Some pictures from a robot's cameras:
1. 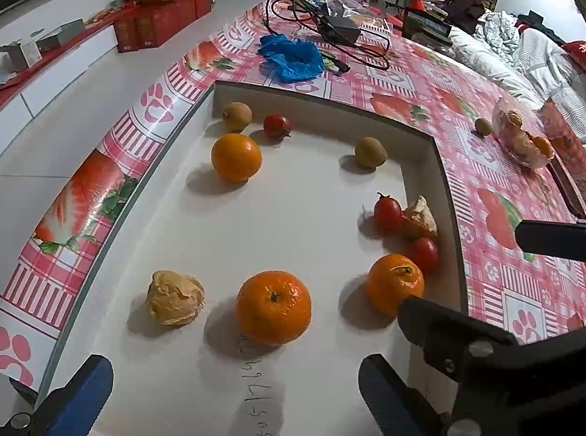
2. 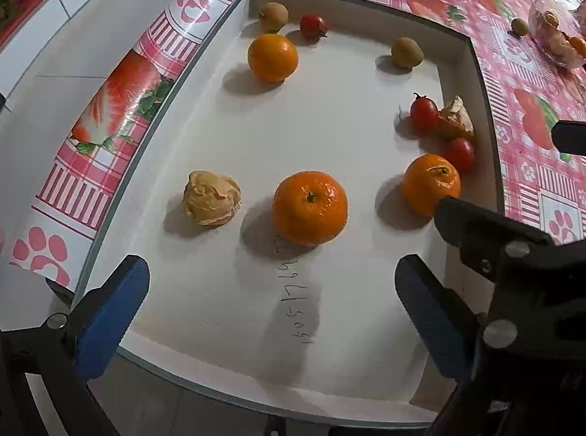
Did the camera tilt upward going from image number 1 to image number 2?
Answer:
no
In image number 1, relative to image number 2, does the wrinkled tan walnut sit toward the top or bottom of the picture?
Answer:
bottom
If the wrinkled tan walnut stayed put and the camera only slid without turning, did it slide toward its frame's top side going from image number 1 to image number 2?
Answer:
no
